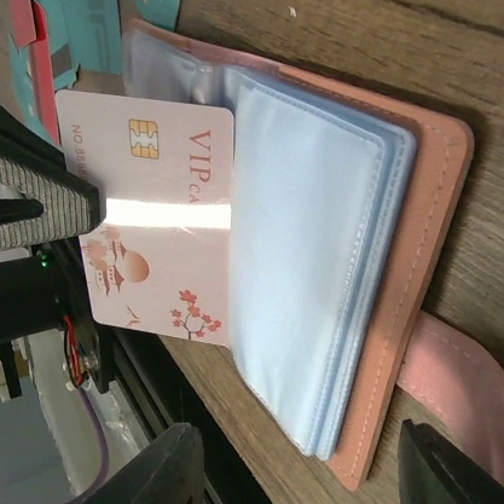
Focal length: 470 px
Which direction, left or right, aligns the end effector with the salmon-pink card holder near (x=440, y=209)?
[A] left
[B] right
B
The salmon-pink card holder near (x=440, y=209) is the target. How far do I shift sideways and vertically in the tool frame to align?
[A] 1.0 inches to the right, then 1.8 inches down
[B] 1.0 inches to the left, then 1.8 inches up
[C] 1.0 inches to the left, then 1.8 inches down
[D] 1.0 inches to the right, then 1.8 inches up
D
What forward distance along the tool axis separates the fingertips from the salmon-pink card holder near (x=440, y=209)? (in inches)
0.6 inches.
